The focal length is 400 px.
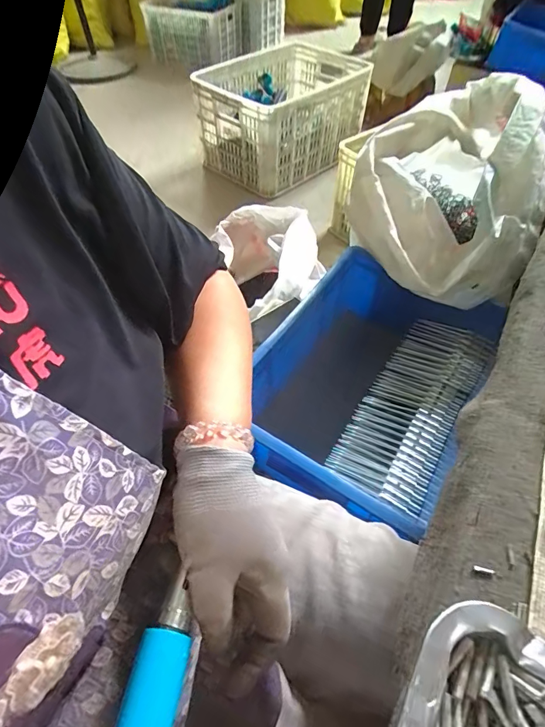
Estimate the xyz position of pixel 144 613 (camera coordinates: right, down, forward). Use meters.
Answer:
(-0.089, 0.174, 0.281)

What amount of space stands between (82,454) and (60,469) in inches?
0.51

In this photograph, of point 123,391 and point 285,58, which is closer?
point 123,391

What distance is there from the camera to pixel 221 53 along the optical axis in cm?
211.1

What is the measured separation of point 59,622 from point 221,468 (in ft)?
0.375

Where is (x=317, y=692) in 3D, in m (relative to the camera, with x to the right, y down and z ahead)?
(0.039, 0.286, 0.352)

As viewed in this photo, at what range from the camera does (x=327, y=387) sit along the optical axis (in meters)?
0.737

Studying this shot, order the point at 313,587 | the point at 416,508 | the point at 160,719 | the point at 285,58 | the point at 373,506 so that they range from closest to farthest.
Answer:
the point at 160,719 < the point at 313,587 < the point at 373,506 < the point at 416,508 < the point at 285,58

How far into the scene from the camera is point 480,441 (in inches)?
12.29

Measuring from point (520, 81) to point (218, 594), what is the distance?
2.612ft

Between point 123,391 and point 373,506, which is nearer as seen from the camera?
point 123,391

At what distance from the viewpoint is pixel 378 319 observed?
72.5cm

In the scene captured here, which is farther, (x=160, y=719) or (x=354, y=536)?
(x=354, y=536)

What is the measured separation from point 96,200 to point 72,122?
41 millimetres

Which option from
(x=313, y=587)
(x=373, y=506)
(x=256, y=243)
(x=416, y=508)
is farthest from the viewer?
(x=256, y=243)

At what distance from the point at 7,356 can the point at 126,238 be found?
0.389 ft

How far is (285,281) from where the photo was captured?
2.816 feet

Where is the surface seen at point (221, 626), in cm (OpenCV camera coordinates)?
(-3.1, 16.0, 24.7)

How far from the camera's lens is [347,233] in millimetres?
1284

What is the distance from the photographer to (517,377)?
0.342m

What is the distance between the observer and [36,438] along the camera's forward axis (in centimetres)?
19.3

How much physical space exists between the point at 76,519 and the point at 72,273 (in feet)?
0.446

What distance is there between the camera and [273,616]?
0.254 metres
